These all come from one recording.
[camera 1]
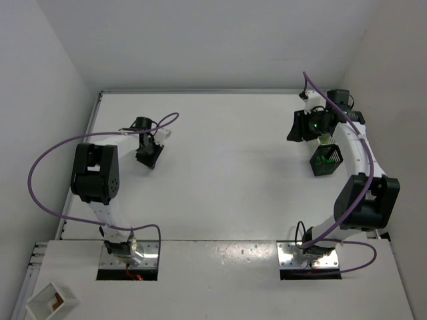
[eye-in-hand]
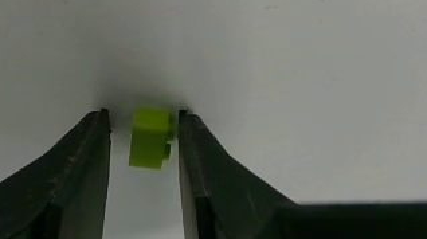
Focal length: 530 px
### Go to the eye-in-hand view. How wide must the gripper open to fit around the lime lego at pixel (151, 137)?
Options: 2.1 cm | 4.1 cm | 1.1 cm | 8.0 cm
1.1 cm

